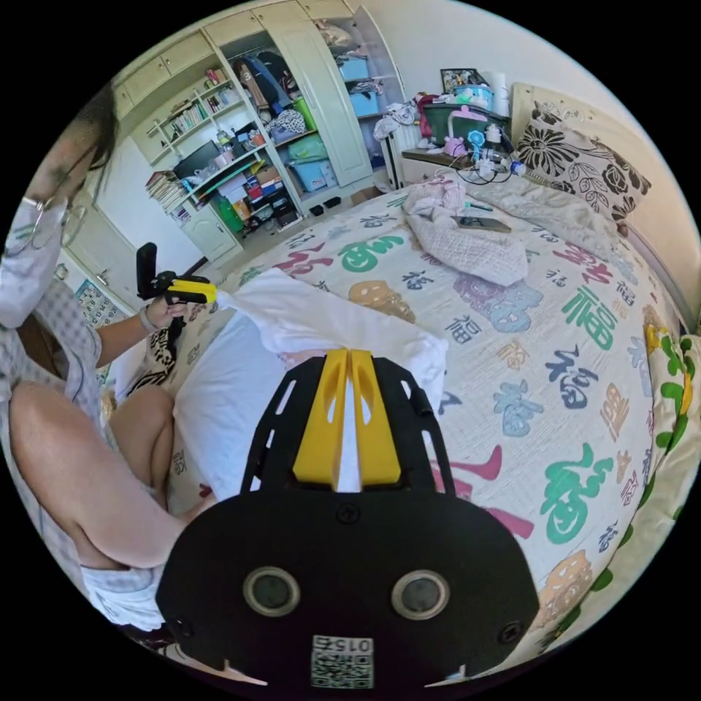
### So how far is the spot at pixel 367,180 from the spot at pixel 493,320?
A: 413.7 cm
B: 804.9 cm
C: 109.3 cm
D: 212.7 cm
D

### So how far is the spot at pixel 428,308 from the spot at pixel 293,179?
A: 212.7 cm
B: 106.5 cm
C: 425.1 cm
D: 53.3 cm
A

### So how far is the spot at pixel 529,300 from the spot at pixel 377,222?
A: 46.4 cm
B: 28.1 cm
A

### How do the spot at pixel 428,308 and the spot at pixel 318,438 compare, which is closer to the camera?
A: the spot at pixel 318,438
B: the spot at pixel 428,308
A

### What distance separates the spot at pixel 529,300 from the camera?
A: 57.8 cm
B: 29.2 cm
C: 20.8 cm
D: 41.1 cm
B

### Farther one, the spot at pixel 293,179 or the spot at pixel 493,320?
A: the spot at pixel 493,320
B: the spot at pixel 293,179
B

